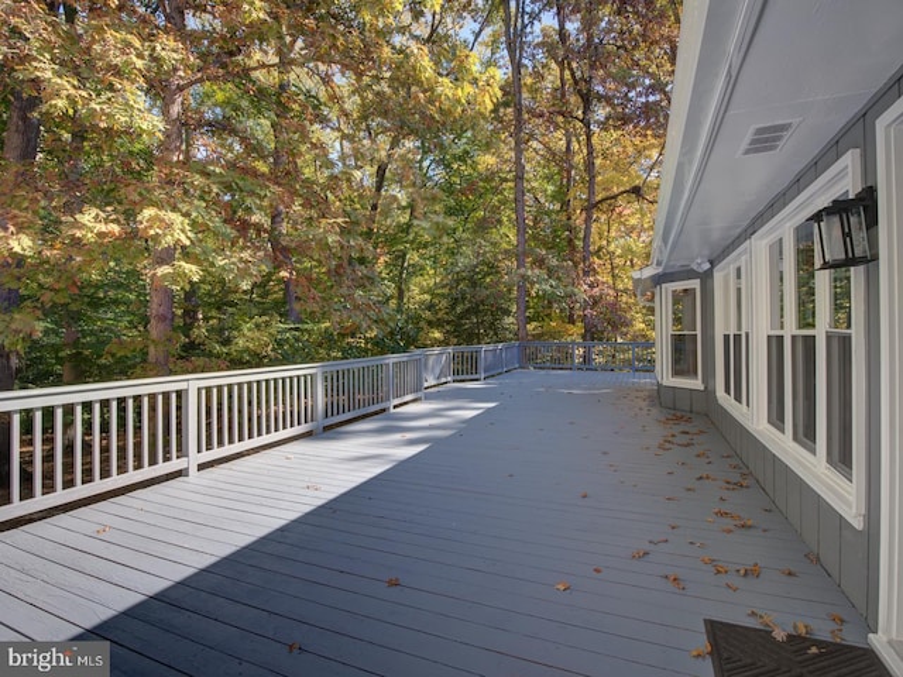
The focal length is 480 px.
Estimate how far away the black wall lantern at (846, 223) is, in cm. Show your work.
Edge pixels: (862, 188), (862, 266)
True size ~ 32.7 cm
Apparent size = 266 - 188 = 78 px
Distance = focal length * true size / apparent size = 480 * 32.7 / 78 = 201.2 cm
